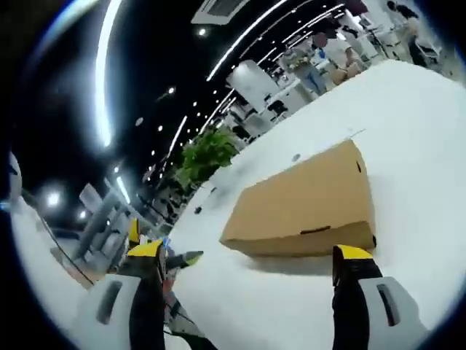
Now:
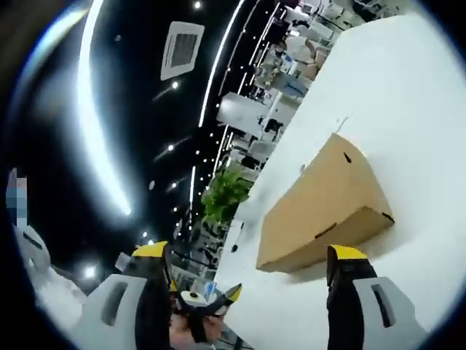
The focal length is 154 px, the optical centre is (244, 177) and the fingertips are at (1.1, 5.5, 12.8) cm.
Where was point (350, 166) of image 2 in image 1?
[358, 176]
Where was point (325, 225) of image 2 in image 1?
[315, 224]
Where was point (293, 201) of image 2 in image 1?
[279, 187]
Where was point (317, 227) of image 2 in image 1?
[304, 224]
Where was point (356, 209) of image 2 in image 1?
[355, 221]
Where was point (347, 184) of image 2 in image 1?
[351, 193]
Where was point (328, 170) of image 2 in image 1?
[331, 171]
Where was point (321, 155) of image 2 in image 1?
[328, 154]
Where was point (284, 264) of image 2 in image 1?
[251, 247]
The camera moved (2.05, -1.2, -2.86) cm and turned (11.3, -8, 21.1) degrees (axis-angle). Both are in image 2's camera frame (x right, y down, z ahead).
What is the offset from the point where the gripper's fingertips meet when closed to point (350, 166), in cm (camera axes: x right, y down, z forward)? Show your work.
Same point in image 1: (358, 176)
Lens distortion: too large to triangulate
Estimated depth ≈ 15.3 cm
Right of the camera ≈ 12.9 cm
Down from the camera ≈ -1.3 cm
From the fingertips = (right, down, depth) - fingertips = (12.9, -1.3, 15.3) - (1.1, 5.5, 12.8) = (11.8, -6.8, 2.5) cm
Between the fingers? no
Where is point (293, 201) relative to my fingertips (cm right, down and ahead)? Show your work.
Same point in image 1: (279, 187)
Lens distortion: small
Without the rotation = (279, 187) rotated by (-11.3, 8, -21.1) degrees = (310, 200)
Parallax in x = 310 - 293 = 17 px
Pixels from centre = 310 - 244 = 66 px
Depth = (focal length × move right - pixels from centre × move ahead) / parallax = (154 × 2.05 - 66 × (-2.86)) / 17 = (315.7 - (-188.76)) / 17 = 504.46 / 17 = 29.7 cm
Right of the camera ≈ 9.9 cm
Down from the camera ≈ 4.8 cm
From the fingertips = (right, down, depth) - fingertips = (9.9, 4.8, 29.7) - (1.1, 5.5, 12.8) = (8.8, -0.7, 16.9) cm
Between the fingers? no
